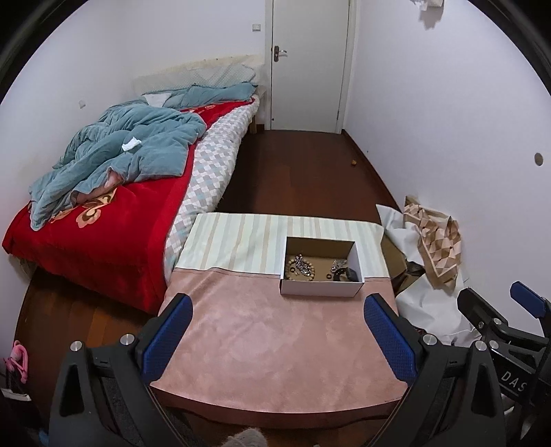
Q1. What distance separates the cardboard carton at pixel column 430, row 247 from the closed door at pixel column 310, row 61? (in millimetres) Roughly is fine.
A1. 2115 mm

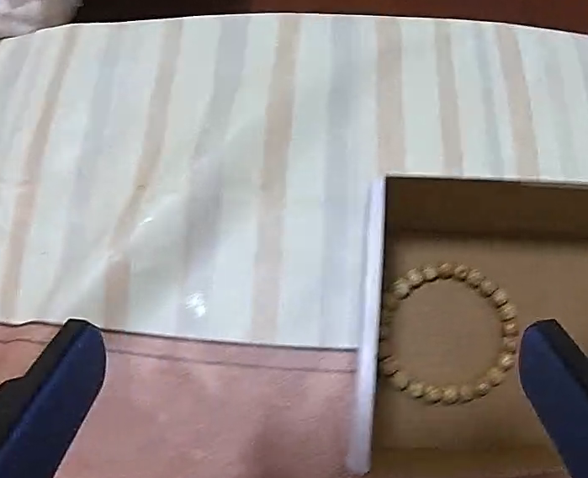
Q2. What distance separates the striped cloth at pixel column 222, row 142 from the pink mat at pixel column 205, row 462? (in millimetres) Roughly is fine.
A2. 176 mm

